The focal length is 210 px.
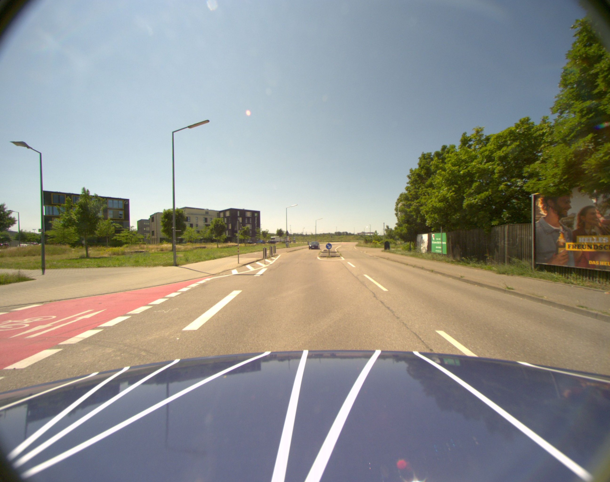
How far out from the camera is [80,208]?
21.4 m

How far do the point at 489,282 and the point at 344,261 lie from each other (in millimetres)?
9289

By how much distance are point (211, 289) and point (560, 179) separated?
11.1 meters

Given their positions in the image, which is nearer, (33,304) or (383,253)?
(33,304)

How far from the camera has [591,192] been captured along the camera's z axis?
5.45m

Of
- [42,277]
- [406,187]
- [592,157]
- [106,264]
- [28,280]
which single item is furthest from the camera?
[406,187]

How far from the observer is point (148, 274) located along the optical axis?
10.9 metres

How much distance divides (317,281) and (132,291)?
22.1 feet

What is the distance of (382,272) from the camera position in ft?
35.6

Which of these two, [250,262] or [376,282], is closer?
[376,282]

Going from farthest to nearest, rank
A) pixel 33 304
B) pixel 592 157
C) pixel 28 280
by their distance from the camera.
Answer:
1. pixel 28 280
2. pixel 33 304
3. pixel 592 157

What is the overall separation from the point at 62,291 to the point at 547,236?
17381 mm

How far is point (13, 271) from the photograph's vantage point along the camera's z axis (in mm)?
13233

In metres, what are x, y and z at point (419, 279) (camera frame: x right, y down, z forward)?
(4.76, 1.50, 8.99)

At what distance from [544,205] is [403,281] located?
553cm

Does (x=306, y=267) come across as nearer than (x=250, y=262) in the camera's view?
Yes

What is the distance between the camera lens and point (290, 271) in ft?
37.8

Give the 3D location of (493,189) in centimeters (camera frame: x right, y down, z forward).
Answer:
(868, -248, 993)

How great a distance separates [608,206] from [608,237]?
0.86 metres

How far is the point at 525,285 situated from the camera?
7.10 m

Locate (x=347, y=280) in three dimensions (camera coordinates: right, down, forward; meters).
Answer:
(1.66, 1.51, 8.64)

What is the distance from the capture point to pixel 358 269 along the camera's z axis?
1190cm

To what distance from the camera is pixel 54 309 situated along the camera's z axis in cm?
580
